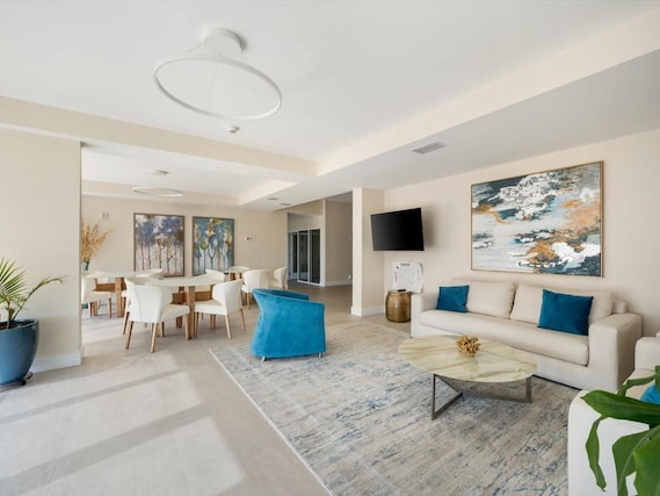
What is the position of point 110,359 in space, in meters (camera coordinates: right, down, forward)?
(-2.53, 1.29, 3.62)

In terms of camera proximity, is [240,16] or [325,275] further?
[325,275]

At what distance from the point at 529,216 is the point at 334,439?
3.49m

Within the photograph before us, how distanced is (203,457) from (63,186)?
10.3ft

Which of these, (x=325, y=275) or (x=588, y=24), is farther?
(x=325, y=275)

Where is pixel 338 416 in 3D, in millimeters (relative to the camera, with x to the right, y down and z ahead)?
(71, 1310, 2331)

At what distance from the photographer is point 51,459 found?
1.96 m

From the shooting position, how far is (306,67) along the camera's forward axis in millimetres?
2310

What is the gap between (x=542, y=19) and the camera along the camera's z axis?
1724mm

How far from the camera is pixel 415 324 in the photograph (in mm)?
4146

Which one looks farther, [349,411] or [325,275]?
[325,275]

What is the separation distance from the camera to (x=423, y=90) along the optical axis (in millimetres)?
2552

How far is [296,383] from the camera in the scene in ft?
9.51

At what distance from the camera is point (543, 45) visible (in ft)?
6.39

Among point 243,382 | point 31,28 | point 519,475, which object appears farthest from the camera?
point 243,382

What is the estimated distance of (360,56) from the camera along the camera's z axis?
7.06 ft

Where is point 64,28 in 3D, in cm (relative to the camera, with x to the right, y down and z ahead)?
(-168, -140, 200)

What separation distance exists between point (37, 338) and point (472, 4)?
458 cm

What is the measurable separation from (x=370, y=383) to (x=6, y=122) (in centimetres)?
414

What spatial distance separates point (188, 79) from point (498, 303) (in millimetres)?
4051

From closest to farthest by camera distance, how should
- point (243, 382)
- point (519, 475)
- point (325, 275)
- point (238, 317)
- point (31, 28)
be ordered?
point (519, 475) → point (31, 28) → point (243, 382) → point (238, 317) → point (325, 275)

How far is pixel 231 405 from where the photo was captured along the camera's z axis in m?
2.55

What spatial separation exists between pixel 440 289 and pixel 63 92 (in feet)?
15.1
